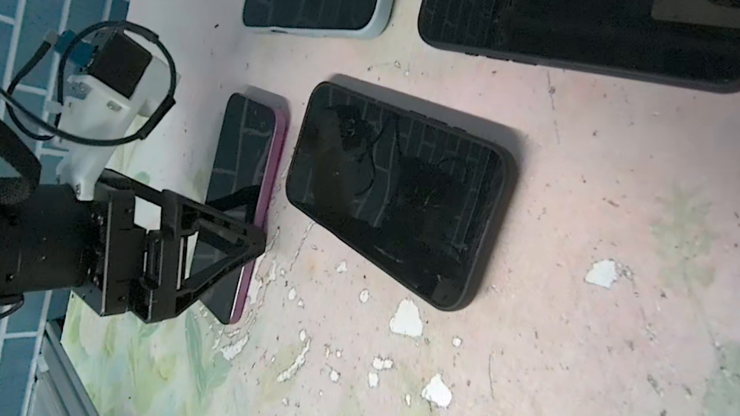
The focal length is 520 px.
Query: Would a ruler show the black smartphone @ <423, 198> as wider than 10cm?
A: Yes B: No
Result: B: No
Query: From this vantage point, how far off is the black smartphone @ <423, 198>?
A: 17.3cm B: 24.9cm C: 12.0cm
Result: B: 24.9cm
